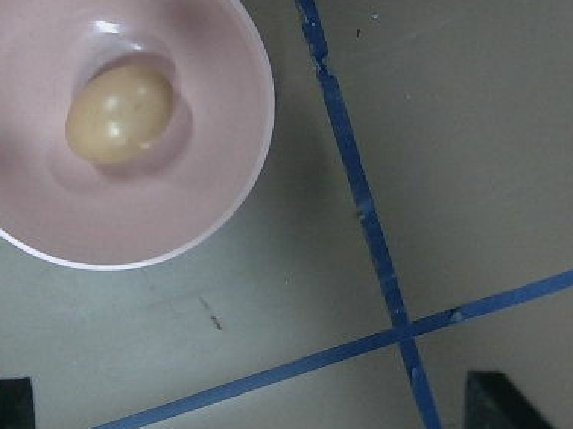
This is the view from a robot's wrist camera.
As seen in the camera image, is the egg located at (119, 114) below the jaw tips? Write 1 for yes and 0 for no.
0
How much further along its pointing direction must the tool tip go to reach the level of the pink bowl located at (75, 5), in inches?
7.4
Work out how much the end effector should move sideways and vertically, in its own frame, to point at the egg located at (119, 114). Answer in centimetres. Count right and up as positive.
[-4.5, 5.2]
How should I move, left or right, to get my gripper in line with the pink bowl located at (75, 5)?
left
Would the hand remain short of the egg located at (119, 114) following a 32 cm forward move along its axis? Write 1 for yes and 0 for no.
0
